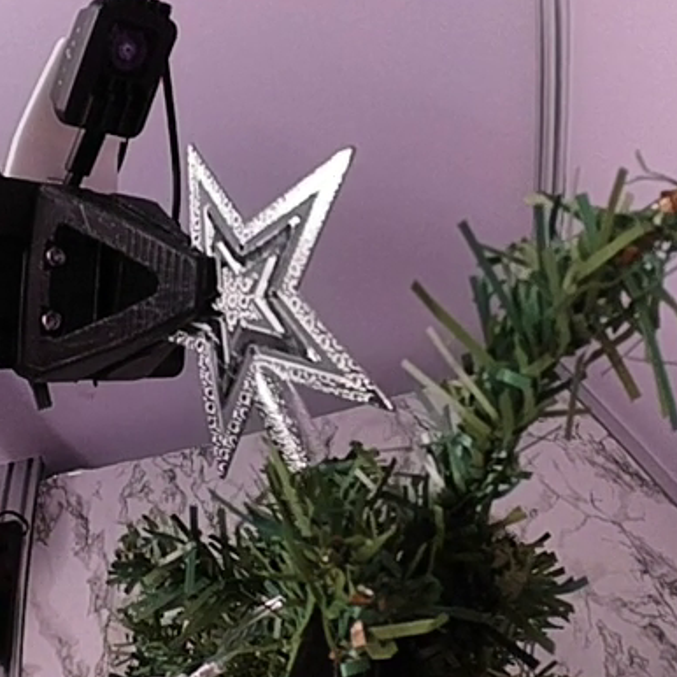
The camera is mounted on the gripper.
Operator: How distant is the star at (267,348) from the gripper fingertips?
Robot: 2.7 in
